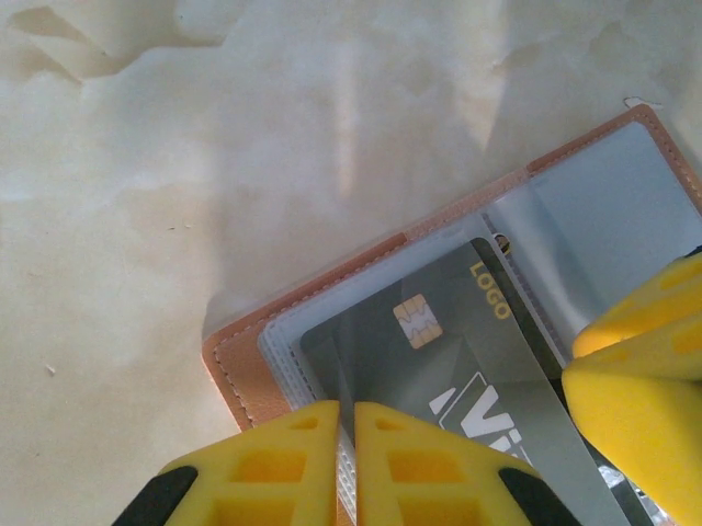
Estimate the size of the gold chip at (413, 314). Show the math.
True size ~ 1.1 cm
Endpoints: (405, 300), (429, 342)
Size in the image = sqrt((429 - 405)**2 + (342 - 300)**2) = 48 px
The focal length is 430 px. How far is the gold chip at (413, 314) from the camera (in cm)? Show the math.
Distance = focal length * true size / size in the image = 430 * 1.1 / 48 = 9.9 cm
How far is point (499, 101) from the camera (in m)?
0.130
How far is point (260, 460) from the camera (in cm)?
7.1
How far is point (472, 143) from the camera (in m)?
0.125
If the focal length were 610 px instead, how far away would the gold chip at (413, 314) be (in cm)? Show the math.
Distance = focal length * true size / size in the image = 610 * 1.1 / 48 = 14.0 cm
